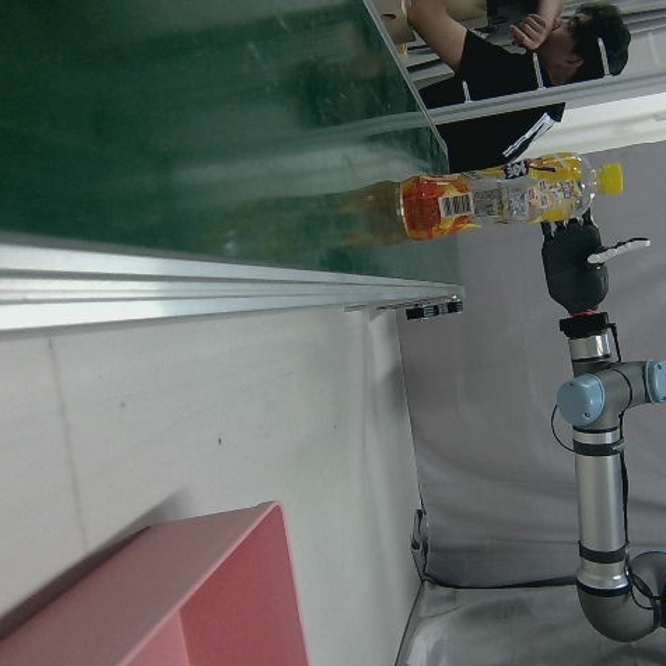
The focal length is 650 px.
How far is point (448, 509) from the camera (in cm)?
161.5
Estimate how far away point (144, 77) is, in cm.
19.7
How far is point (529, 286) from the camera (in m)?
1.521
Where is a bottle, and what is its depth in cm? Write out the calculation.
Location: (551, 188)
Endpoints: (506, 166), (515, 221)
Size in pixels = √((515 - 506)² + (221 - 166)²) = 56 px
True size ≈ 5.9 cm
Depth = focal length × true size / size in pixels = 650 × 5.9 / 56 = 68.5 cm
